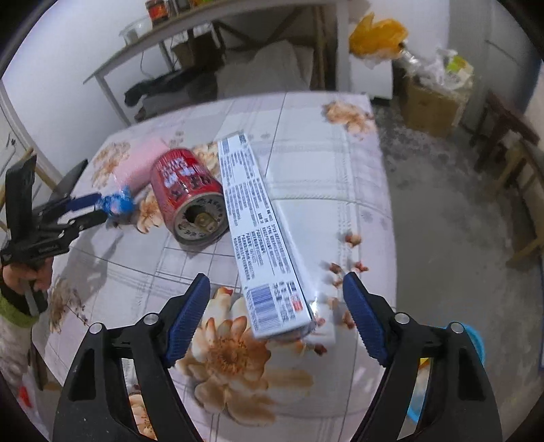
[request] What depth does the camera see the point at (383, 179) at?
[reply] 23.2 centimetres
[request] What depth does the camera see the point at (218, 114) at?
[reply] 34.3 centimetres
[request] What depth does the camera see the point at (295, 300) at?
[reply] 11.1 centimetres
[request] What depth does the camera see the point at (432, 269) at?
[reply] 55.9 centimetres
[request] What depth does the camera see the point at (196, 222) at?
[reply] 17.4 centimetres
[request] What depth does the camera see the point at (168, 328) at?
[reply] 6.6 centimetres
